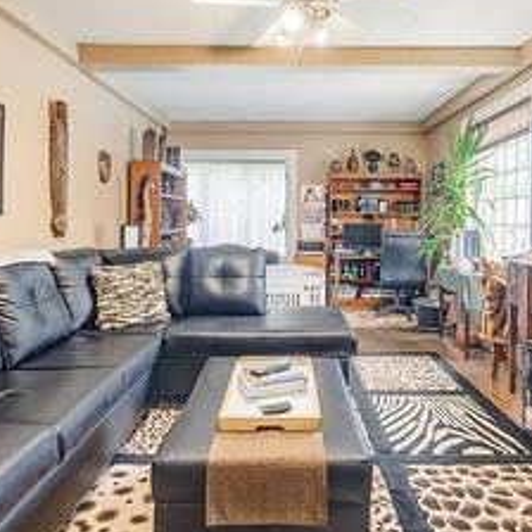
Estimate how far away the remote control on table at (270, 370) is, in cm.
210.4
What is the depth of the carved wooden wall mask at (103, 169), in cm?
454.7
